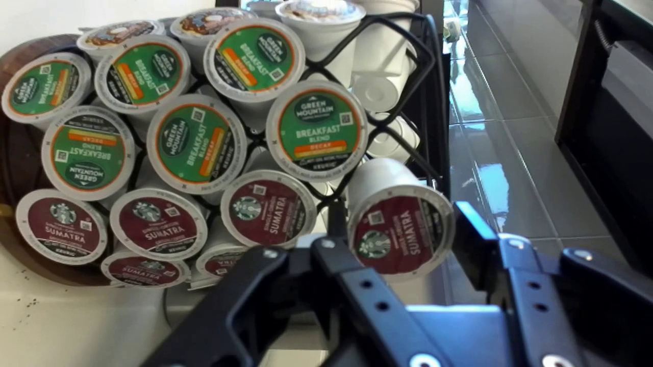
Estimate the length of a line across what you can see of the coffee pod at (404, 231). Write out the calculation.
True size ≈ 5.5 cm
Endpoints: (347, 187), (442, 260)
Apparent size = √((442 - 347)² + (260 - 187)²) = 120 px
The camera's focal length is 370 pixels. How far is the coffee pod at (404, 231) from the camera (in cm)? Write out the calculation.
Distance from the camera = focal length × true size / apparent size = 370 × 5.5 / 120 = 17.0 cm
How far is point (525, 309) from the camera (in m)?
0.086
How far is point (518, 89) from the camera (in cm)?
107.0
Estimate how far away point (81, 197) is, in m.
0.200
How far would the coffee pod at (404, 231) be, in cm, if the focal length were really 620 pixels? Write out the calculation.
Distance from the camera = focal length × true size / apparent size = 620 × 5.5 / 120 = 28.4 cm
